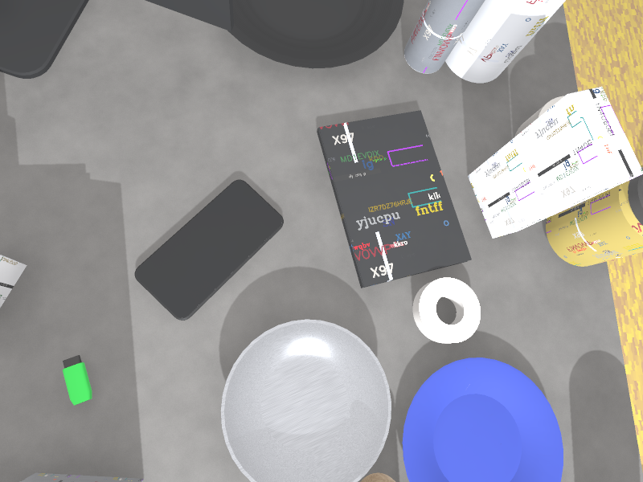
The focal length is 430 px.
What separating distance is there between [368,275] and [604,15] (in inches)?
68.72

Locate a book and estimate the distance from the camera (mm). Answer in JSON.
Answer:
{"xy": [391, 198], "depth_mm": 494}

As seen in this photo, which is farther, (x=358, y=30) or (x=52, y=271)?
(x=358, y=30)

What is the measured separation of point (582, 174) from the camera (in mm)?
366

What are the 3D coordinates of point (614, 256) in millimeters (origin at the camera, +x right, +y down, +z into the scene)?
(313, 17, 462)

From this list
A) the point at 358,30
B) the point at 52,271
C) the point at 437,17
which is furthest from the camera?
the point at 358,30

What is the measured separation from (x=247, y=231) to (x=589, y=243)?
0.366 m

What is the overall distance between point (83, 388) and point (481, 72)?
56.4 centimetres

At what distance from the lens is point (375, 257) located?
0.473 meters

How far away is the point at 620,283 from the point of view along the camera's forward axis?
133.4 centimetres

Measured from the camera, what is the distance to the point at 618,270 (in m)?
1.345

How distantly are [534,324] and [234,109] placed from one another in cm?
42.5

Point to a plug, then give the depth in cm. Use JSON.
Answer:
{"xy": [76, 380], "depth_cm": 40.1}

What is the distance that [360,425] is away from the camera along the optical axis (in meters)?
0.426

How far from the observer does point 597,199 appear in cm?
44.4

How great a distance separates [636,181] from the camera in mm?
403

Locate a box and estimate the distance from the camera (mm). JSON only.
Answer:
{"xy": [554, 164], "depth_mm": 391}

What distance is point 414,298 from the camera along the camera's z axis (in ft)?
1.572

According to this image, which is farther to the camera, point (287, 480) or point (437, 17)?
point (437, 17)

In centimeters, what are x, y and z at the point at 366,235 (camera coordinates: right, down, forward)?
(5.0, -0.6, 47.8)
